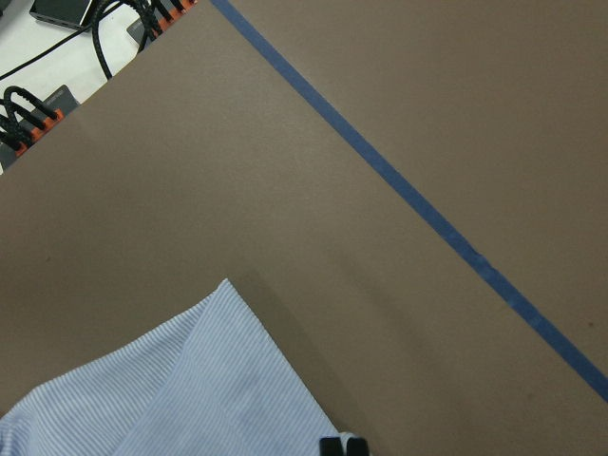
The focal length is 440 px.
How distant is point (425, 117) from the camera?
11.20 inches

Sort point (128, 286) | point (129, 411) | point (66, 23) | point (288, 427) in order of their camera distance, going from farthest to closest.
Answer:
point (66, 23), point (128, 286), point (129, 411), point (288, 427)

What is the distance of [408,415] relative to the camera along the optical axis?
24.6 cm

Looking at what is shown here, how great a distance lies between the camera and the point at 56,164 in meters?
0.310

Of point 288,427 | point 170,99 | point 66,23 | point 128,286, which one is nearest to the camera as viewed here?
point 288,427

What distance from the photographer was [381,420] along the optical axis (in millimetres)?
247

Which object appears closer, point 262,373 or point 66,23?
point 262,373

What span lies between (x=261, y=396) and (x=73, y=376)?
0.122 meters

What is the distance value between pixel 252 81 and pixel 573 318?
25.0 centimetres

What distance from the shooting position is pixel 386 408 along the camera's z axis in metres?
0.248

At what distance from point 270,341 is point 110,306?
110mm

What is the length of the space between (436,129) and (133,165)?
204 millimetres

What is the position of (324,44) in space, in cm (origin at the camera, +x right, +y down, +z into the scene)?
(1.3, -12.7, 30.5)

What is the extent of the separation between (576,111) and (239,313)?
242 millimetres

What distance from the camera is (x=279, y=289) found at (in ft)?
0.888

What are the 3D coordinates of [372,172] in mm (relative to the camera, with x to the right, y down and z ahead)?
(43, -35, 281)

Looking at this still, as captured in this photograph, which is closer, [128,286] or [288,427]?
[288,427]

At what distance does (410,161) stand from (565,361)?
0.145m

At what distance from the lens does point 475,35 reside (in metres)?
0.293

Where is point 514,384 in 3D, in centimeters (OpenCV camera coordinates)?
(11.6, 8.8, 24.4)

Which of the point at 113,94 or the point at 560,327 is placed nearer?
the point at 560,327

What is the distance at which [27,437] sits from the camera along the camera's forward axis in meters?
0.265

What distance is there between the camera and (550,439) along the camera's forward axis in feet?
0.772
